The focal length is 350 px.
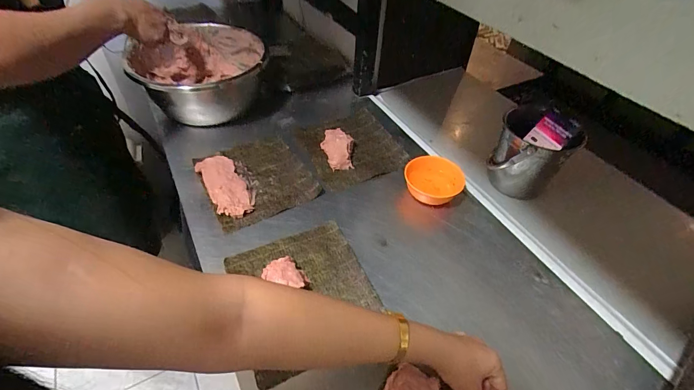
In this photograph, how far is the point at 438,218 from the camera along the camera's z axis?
615 mm

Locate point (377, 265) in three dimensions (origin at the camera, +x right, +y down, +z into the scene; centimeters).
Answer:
(4.7, 11.1, 54.2)

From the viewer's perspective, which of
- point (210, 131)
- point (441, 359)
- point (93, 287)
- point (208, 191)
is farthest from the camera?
point (210, 131)

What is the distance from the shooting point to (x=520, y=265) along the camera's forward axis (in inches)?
21.39

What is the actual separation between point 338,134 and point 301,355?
0.492 meters

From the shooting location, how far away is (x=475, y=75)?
3.374 feet

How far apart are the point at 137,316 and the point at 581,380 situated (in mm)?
497

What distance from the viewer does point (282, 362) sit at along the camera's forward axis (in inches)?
11.61

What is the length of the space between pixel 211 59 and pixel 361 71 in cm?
42.4

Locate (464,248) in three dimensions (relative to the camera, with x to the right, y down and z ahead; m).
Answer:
(0.191, 0.087, 0.564)

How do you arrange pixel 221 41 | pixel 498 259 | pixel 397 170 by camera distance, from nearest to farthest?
pixel 498 259 → pixel 397 170 → pixel 221 41

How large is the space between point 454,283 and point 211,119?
588 mm

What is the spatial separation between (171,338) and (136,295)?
0.038m

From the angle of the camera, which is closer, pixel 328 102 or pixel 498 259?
pixel 498 259

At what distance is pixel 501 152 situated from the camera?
2.069ft

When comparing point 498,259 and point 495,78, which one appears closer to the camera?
point 498,259

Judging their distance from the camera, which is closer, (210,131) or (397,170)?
(397,170)

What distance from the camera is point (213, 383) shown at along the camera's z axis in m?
1.136

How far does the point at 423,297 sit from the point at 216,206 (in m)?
0.371

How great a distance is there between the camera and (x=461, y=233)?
1.927ft

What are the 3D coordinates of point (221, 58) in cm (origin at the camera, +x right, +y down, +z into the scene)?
(-32.5, -35.4, 89.8)

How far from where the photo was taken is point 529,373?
44.3 centimetres

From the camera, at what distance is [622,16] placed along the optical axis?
1.393 feet
